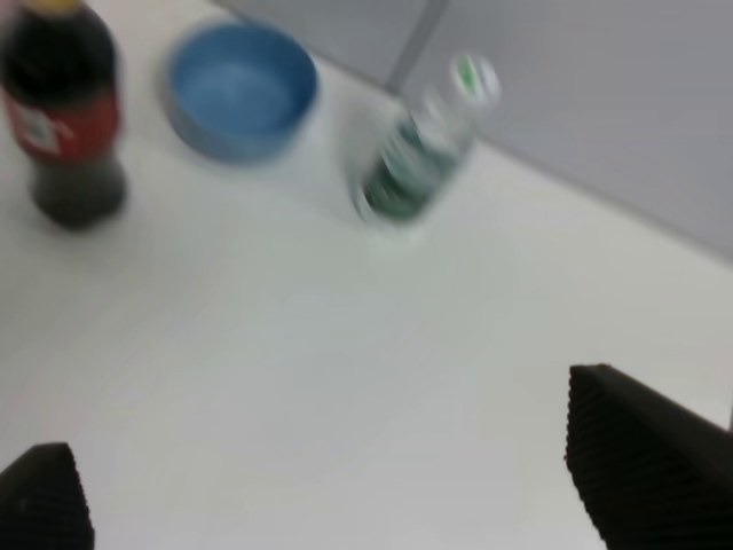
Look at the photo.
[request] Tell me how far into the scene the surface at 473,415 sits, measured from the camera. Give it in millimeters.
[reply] Estimated at 536 mm.
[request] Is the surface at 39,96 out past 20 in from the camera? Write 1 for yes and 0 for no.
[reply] 0
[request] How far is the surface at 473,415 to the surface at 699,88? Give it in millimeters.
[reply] approx 315 mm
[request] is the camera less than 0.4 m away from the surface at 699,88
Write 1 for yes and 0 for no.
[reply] 0
